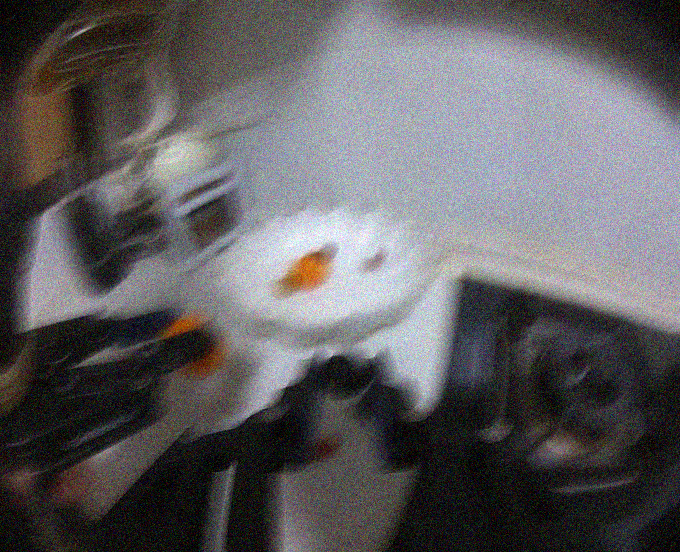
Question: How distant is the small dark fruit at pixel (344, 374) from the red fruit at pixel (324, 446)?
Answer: About 0.11 m.

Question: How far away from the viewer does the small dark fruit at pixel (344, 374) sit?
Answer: About 0.12 m.

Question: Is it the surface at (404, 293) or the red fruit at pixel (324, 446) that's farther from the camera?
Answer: The surface at (404, 293).

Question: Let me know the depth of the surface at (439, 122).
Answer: About 0.31 m.

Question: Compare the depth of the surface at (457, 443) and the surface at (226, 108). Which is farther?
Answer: The surface at (226, 108).

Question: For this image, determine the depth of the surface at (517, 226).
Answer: About 0.35 m.

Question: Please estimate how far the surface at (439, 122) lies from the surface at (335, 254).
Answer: About 0.27 m.

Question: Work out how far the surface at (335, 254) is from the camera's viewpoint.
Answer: About 0.42 m.

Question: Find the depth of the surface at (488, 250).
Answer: About 0.38 m.

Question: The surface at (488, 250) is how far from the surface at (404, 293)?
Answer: About 0.19 m.

